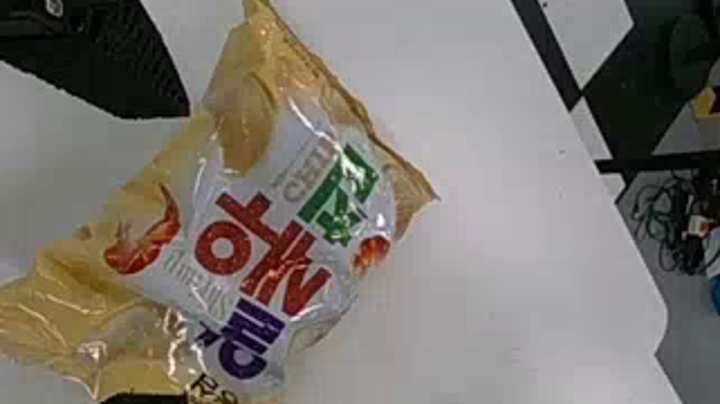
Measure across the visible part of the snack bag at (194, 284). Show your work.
Actual span ≈ 22.6 cm
Edge pixels: (96, 397), (356, 100)
Span in the image = √((356 - 96)² + (397 - 100)²) = 395 px
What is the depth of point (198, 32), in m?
0.313
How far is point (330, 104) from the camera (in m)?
0.274
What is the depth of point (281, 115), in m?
0.251
